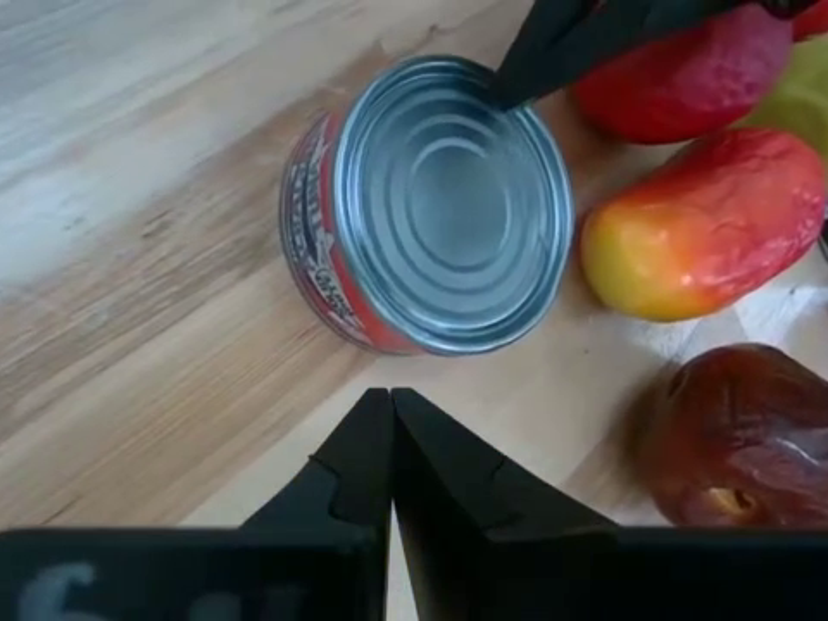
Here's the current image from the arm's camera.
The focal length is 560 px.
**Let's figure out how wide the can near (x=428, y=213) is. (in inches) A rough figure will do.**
That'd be about 3 in.

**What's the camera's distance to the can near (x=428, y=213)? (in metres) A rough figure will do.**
The camera is 0.15 m from the can near (x=428, y=213).

